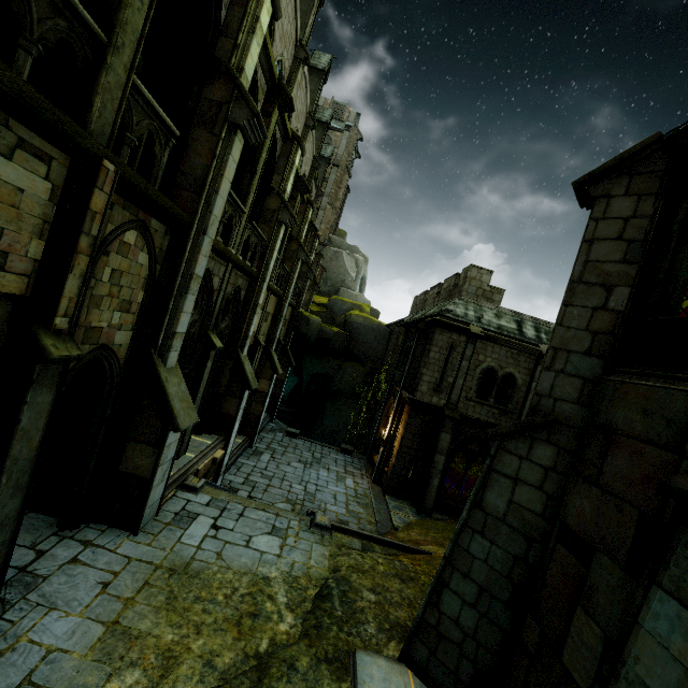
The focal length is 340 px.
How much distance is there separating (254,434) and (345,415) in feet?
34.9

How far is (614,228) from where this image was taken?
5.12 m

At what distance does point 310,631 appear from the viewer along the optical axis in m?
6.14

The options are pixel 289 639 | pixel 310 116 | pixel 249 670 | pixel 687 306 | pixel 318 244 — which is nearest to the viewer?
pixel 687 306

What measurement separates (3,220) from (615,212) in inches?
314

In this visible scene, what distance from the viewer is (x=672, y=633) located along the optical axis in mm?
2787

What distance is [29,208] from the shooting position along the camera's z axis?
4055 millimetres

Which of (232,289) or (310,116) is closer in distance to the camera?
(232,289)

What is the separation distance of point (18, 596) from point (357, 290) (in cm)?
4221

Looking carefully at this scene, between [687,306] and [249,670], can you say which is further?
[249,670]

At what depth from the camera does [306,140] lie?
25344 mm

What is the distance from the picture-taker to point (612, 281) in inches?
197

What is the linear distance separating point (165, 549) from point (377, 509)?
37.7ft

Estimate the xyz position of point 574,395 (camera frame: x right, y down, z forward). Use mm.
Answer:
(3357, 743, 5008)

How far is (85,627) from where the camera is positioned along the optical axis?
5.14 m

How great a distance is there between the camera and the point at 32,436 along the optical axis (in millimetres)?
4703

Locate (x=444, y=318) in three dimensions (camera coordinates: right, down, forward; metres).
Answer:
(5.18, -1.30, 17.73)

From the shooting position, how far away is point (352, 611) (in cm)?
688

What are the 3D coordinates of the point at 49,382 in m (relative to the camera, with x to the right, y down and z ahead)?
(-4.02, 0.52, 4.71)

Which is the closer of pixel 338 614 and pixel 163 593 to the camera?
pixel 163 593

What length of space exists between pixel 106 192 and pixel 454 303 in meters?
16.4

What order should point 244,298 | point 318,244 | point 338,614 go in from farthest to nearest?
point 318,244, point 244,298, point 338,614

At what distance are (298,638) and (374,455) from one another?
1650cm
